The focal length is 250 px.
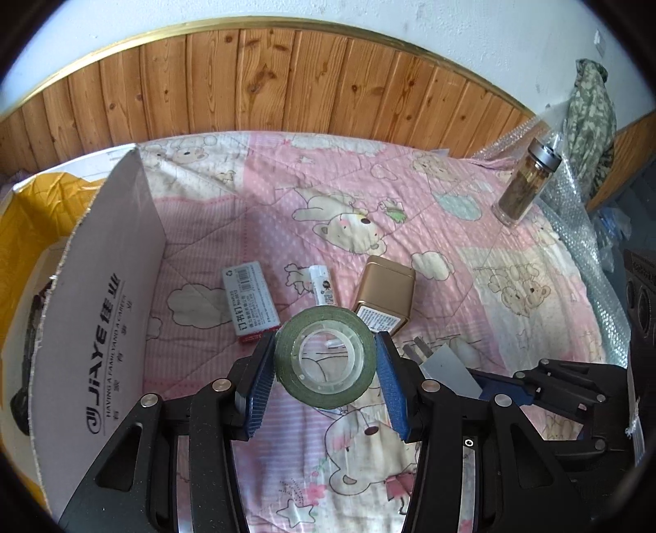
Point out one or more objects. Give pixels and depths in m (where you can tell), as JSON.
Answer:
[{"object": "glass jar", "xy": [527, 185]}, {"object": "white carton", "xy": [99, 312]}, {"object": "small white tube", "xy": [323, 283], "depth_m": 0.235}, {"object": "gold tin", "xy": [383, 293], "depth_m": 0.197}, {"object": "green tape roll", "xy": [325, 358], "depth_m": 0.201}, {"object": "pink cartoon quilt", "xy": [410, 197], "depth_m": 0.367}]

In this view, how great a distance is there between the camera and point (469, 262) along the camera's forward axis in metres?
0.30

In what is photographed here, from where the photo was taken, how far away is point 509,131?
0.47 m

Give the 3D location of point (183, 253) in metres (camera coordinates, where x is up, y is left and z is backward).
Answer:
(0.020, 0.147, -0.236)

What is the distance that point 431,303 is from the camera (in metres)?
0.25

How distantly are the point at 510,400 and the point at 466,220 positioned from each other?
0.37 m

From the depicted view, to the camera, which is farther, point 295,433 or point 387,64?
point 387,64

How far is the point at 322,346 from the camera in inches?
8.16

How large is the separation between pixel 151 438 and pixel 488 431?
0.331ft

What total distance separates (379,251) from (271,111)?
334 millimetres

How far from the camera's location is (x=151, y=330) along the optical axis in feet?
0.60

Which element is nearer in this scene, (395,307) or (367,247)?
(395,307)

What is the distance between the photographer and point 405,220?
329mm

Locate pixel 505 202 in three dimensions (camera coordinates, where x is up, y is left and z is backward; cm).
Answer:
(13.5, -35.3, -38.8)

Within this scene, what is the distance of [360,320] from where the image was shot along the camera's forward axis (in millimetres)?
119

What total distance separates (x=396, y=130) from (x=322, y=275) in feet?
1.35

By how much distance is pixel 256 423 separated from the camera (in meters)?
0.07

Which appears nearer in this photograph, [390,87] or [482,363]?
[482,363]
